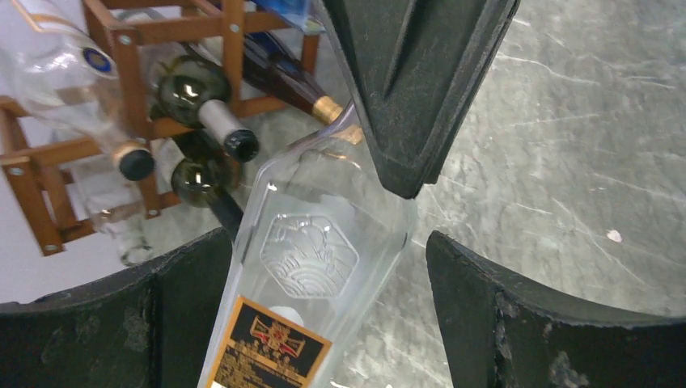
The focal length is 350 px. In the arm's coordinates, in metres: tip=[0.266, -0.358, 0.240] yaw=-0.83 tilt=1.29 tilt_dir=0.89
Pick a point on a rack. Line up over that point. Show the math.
Rack: at (34, 174)
Going straight down, the gripper lands at: (327, 237)
Error right in the image ≈ -0.319 m
Error up in the image ≈ 0.093 m
Image right, in the arm's axes = (cos(yaw), sin(yaw)) = (cos(-0.83), sin(-0.83)) = (0.675, -0.738)
Image up, in the arm's axes = (-sin(yaw), cos(yaw)) = (0.738, 0.675)
Move = error right × image right + error up × image up = -0.319 × (0.675, -0.738) + 0.093 × (0.738, 0.675) = (-0.147, 0.298) m
New position = tip + move = (0.266, -0.358) + (-0.147, 0.298) = (0.119, -0.060) m
Distance to move = √((-0.147)² + 0.298²) = 0.332 m
Lined up already (within 0.02 m)? 0.332 ≥ 0.02, so no
